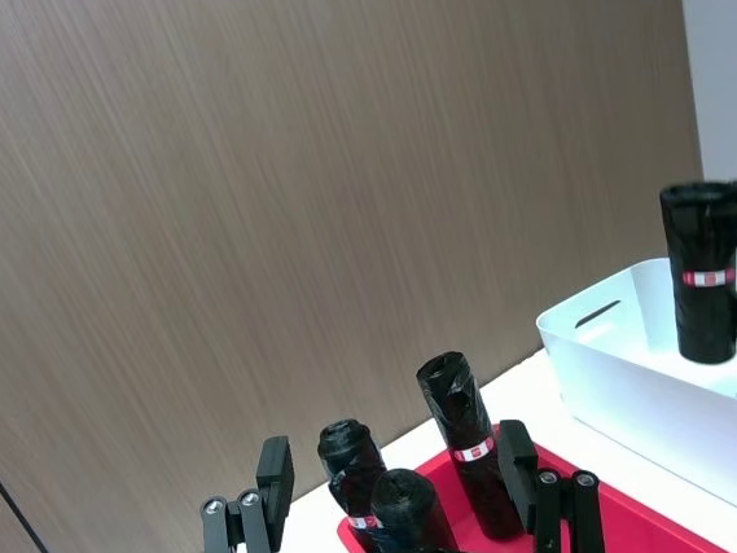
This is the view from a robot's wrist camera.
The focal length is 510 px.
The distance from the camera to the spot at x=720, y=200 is 37.2 cm.
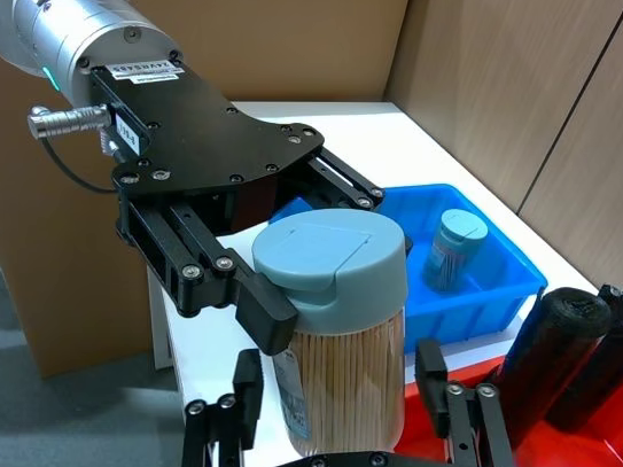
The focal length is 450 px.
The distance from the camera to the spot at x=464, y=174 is 72.4 cm.
